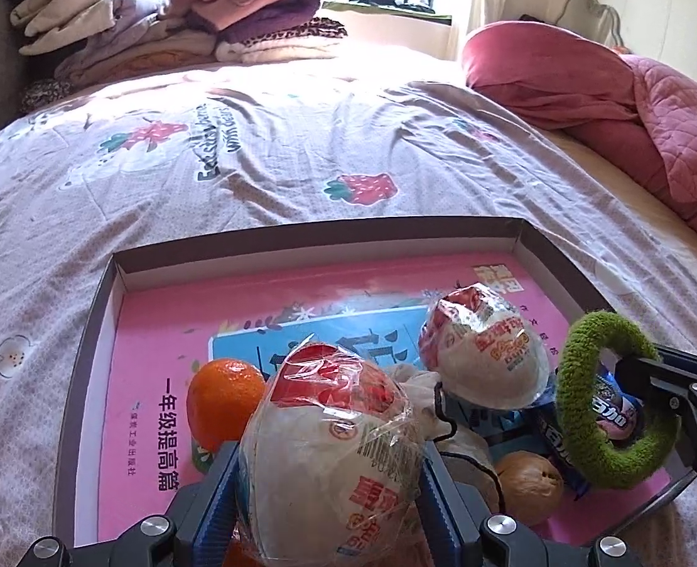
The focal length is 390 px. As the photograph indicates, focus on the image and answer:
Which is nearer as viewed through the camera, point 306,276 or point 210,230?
point 306,276

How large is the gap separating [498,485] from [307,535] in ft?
0.263

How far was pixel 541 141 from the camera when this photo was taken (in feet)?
1.725

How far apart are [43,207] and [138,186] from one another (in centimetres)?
10.7

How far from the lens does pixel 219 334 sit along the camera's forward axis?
0.205 m

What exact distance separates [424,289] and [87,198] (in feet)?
1.040

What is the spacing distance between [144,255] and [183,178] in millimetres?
150

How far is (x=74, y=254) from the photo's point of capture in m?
0.240

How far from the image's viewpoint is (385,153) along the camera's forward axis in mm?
423

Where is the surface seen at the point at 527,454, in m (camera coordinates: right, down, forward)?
(0.075, 0.067, 0.136)

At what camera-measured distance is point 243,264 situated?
0.795 ft

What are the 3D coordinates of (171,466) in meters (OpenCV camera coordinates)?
(-0.078, 0.077, 0.142)

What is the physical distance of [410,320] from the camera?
0.741 feet

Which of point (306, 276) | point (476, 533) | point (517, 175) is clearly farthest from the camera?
point (517, 175)

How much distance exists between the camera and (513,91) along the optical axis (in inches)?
26.88

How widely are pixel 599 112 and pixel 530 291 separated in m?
0.626

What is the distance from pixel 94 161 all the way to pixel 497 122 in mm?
577

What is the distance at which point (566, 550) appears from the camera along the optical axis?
6.3 cm

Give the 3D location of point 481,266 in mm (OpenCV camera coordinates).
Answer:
(97, -14, 274)

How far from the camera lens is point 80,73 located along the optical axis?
2.655ft

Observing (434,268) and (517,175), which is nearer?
(434,268)

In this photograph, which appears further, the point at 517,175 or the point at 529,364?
the point at 517,175

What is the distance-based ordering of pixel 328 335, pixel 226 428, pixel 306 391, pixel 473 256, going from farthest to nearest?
pixel 473 256, pixel 328 335, pixel 226 428, pixel 306 391
